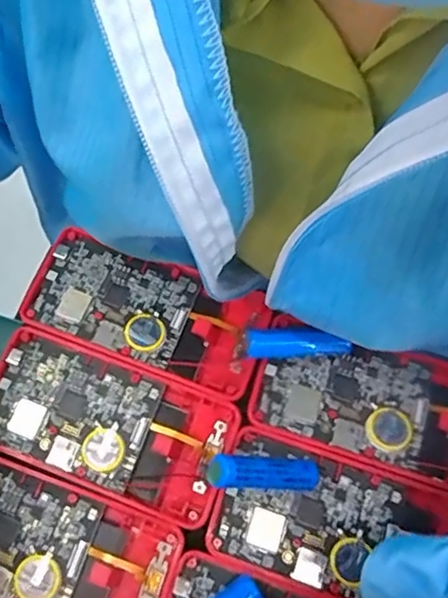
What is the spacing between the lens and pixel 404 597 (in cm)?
21.3

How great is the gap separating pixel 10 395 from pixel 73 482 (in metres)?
0.054

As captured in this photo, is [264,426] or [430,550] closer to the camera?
[430,550]

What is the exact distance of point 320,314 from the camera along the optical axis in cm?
25.5

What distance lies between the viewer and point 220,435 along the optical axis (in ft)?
0.955

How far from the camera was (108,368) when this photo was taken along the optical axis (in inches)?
11.53

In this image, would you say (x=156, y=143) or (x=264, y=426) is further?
(x=264, y=426)

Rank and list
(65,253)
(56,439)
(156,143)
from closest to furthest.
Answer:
(156,143), (56,439), (65,253)

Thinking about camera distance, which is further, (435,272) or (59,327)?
(59,327)

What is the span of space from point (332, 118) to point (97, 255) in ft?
0.494

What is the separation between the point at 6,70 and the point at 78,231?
0.296 feet

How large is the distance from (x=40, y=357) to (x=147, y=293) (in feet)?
0.215

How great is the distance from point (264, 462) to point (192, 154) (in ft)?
0.456

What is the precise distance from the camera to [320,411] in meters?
0.296

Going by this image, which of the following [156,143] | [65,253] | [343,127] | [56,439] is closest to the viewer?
[156,143]

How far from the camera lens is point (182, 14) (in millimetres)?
177

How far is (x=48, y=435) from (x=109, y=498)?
0.042 meters

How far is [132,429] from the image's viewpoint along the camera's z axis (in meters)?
0.282

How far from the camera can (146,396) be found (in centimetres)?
28.9

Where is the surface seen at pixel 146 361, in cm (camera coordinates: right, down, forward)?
(-4.0, 3.2, 29.6)

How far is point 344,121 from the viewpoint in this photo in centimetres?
22.3

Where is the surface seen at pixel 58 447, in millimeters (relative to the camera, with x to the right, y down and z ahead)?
(-81, 72, 276)

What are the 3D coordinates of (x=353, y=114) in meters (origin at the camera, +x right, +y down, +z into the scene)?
(0.045, -0.066, 0.220)
